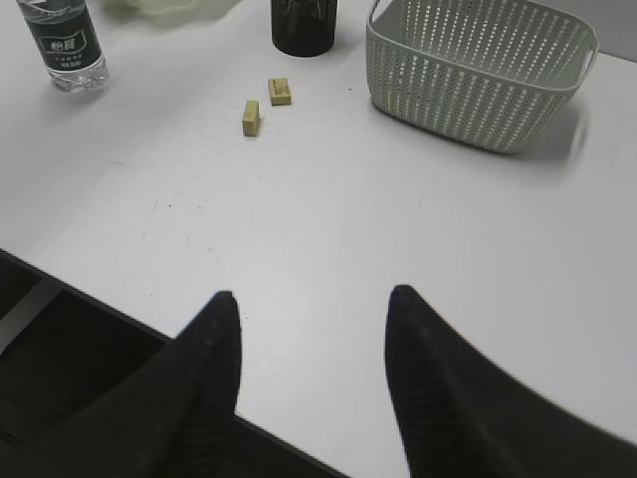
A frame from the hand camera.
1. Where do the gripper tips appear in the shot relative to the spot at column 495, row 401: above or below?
In the shot, the gripper tips are above the spot at column 495, row 401.
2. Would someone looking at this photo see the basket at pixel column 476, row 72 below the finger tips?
No.
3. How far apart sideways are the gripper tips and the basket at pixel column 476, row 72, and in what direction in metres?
Maybe 0.144 m to the right.
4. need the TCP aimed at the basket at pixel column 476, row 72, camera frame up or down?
The answer is up.
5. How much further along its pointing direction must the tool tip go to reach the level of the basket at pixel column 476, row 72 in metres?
Roughly 0.333 m ahead of the tips.
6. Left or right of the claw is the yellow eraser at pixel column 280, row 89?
Left, that's it.
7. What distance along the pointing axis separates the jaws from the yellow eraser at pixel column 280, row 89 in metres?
Something like 0.436 m.
